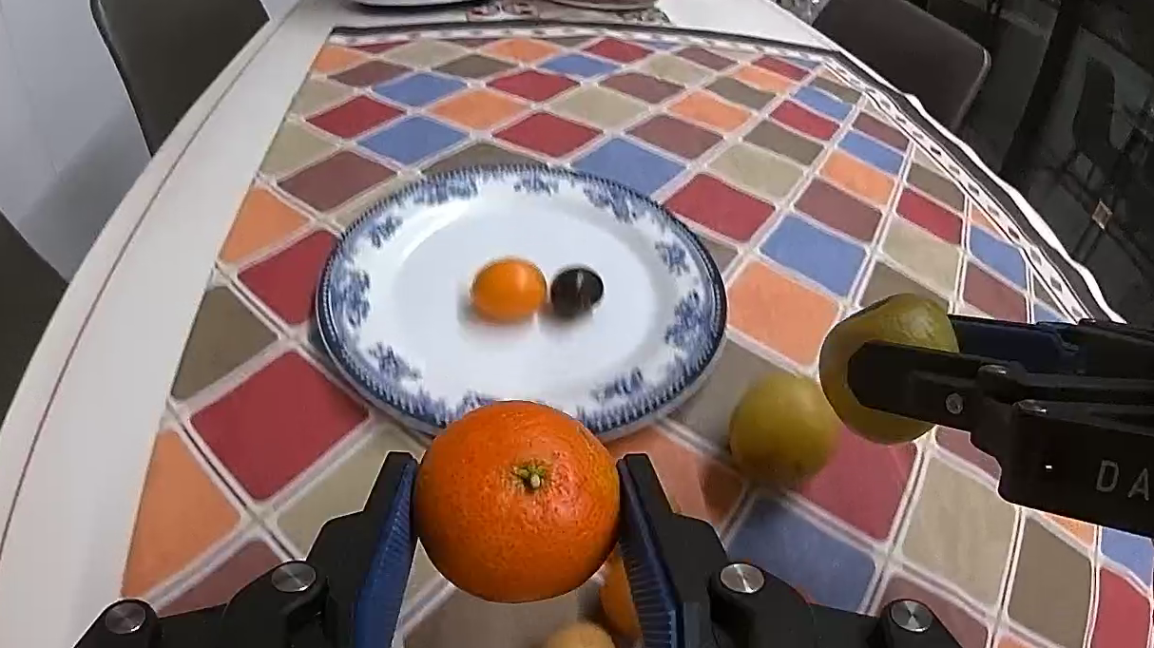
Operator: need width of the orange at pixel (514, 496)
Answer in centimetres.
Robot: 3.7
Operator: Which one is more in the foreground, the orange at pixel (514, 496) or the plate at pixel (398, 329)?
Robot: orange
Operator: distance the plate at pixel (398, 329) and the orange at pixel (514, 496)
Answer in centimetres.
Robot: 20.8
